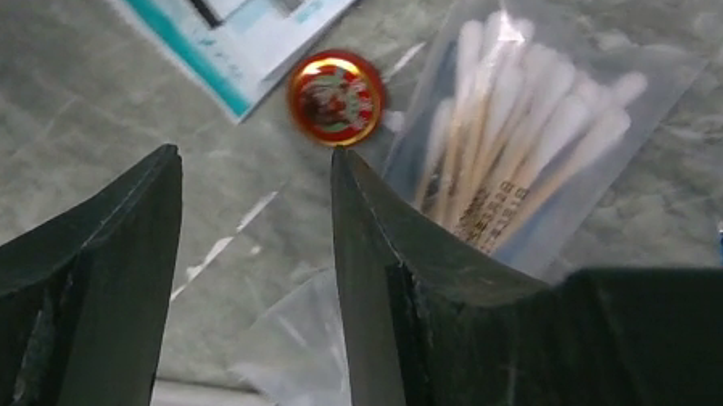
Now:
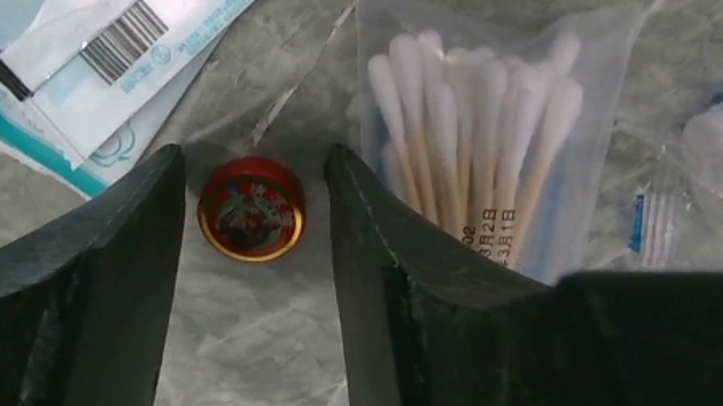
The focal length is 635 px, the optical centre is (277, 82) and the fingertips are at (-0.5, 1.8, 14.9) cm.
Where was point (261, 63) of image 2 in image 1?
[399, 15]
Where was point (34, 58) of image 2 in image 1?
out of view
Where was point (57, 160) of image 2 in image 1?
[211, 73]
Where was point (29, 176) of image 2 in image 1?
[182, 83]
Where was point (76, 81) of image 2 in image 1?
[259, 12]
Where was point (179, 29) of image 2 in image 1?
out of view
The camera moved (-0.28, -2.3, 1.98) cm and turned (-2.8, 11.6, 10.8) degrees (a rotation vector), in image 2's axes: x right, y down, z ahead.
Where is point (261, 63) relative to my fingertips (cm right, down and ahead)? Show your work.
In image 1: (399, 15)
Lens distortion: small
With the camera's turn undone = (399, 15) rotated by (2.8, -11.6, -10.8) degrees = (253, -25)
Disparity in y = -25 − 63 = -88 px
Pixels from centre = -25 − 82 = -107 px
Depth = (focal length × move down − pixels from centre × move ahead) ÷ disparity = (635 × (-2.3) − (-107) × 1.98) ÷ (-88) = (-1460.5 − (-211.86)) ÷ (-88) = -1248.64 ÷ (-88) = 14.2 cm
Right of the camera = (x − centre x) × depth ÷ focal length = (261 − 277) × 14.2 ÷ 635 = -0.4 cm
Down from the camera = (y − centre y) × depth ÷ focal length = (63 − 82) × 14.2 ÷ 635 = -0.4 cm
From the fingertips = (right, down, depth) − fingertips = (-0.4, -0.4, 14.2) − (-0.5, 1.8, 14.9) = (0.1, -2.2, -0.7) cm
Between the fingers? no
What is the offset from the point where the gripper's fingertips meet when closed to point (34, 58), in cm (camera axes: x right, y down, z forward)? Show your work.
In image 1: out of view, so can't triangulate
Depth by eye ≈ 13.7 cm
Right of the camera = (x − centre x) × depth ÷ focal length = (34 − 277) × 13.7 ÷ 635 = -5.2 cm
Down from the camera = (y − centre y) × depth ÷ focal length = (58 − 82) × 13.7 ÷ 635 = -0.5 cm
From the fingertips = (right, down, depth) − fingertips = (-5.2, -0.5, 13.7) − (-0.5, 1.8, 14.9) = (-4.7, -2.3, -1.2) cm
Between the fingers? no
